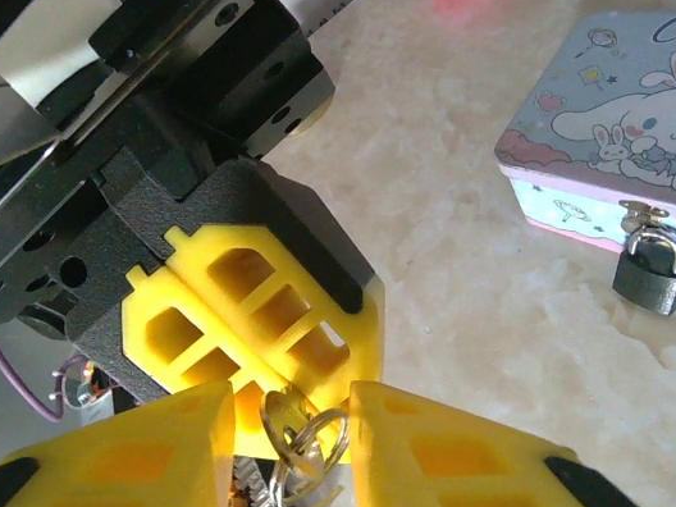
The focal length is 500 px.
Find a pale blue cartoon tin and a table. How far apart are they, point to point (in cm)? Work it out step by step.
Pale blue cartoon tin: pixel (597, 117), depth ≈ 28.4 cm
Table: pixel (480, 263), depth ≈ 35.6 cm
Difference in the image plane ≈ 9.9 cm
Depth difference = 35.6 - 28.4 = 7.2 cm
Straight-line distance = sqrt(difference in the image plane^2 + depth difference^2) = sqrt(9.9^2 + 7.2^2) = 12.2 cm
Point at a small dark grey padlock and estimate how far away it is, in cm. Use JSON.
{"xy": [652, 268], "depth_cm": 27.0}
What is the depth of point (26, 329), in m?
0.649
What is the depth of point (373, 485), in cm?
7.3
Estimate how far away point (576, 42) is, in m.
0.320
